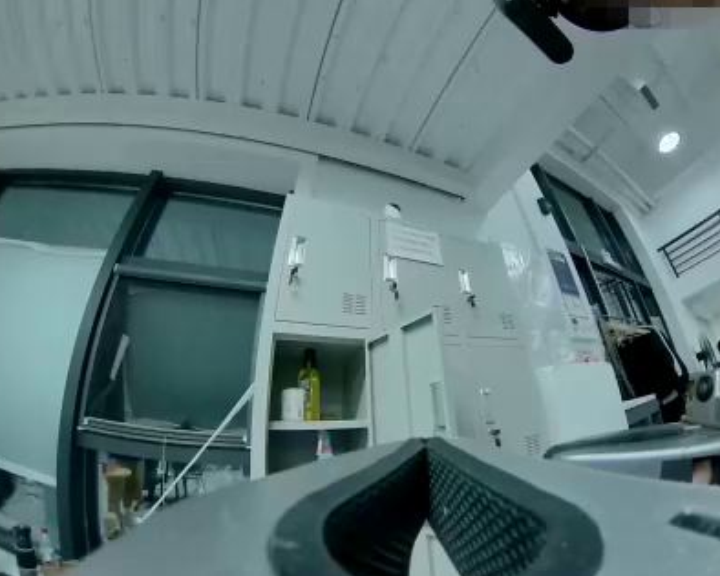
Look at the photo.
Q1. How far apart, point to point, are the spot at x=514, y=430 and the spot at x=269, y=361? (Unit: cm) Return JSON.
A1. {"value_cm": 76.0}

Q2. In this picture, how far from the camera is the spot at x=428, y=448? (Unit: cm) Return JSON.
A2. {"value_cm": 10.0}

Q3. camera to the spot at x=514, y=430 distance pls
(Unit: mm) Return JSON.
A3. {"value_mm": 723}

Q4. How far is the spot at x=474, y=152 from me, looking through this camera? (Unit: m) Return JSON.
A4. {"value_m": 1.904}

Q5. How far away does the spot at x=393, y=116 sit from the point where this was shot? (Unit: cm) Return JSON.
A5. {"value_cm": 170.7}

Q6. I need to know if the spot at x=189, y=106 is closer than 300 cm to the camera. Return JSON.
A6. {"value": true}

